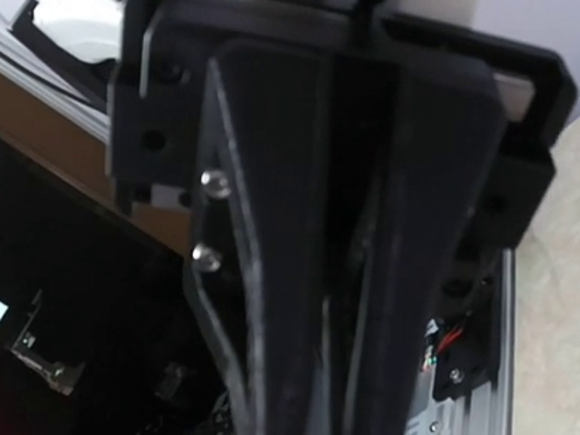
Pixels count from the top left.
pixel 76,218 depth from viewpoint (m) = 3.365
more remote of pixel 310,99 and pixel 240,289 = pixel 240,289
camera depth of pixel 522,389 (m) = 0.521
